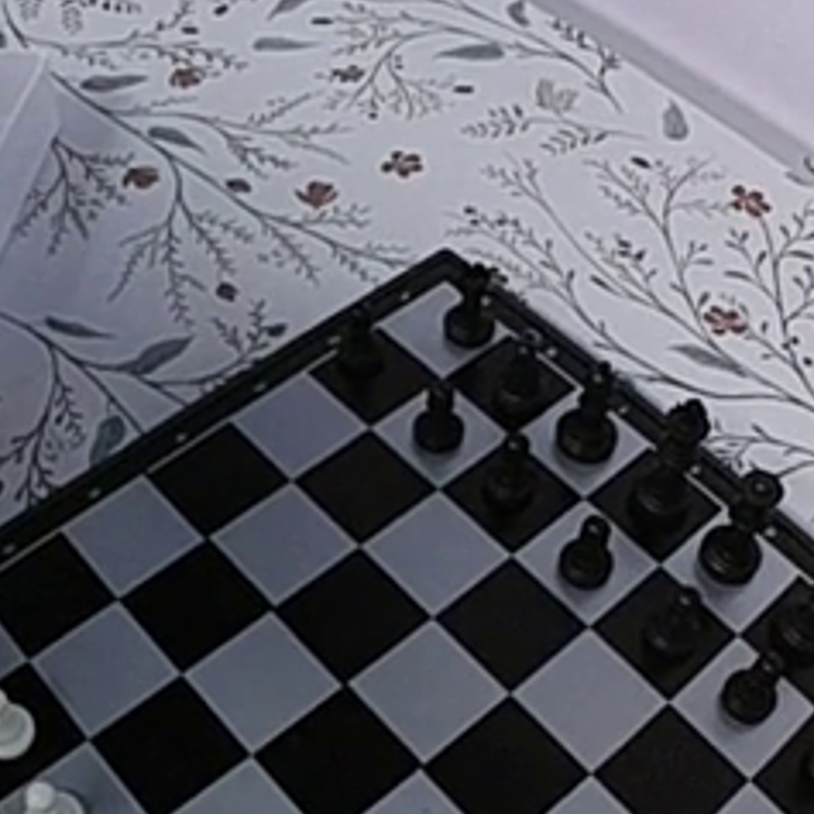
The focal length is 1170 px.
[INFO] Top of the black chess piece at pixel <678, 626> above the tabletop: 3.7 centimeters
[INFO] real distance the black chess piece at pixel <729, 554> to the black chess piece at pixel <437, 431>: 9.6 centimeters
